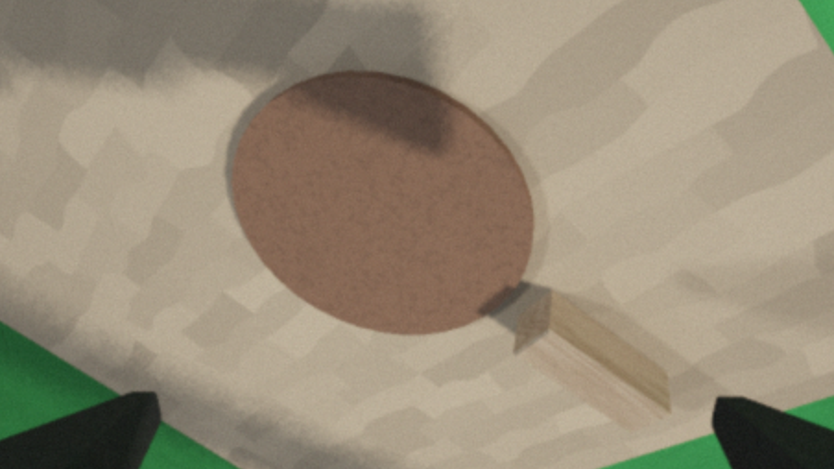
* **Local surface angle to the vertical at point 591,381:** 90°
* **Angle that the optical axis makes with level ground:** 51°
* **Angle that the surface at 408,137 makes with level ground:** 0°
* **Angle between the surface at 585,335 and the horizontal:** 90°
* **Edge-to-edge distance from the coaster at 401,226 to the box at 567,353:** 9 mm
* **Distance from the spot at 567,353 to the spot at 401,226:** 65 mm
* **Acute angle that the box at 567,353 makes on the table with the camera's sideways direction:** 35°
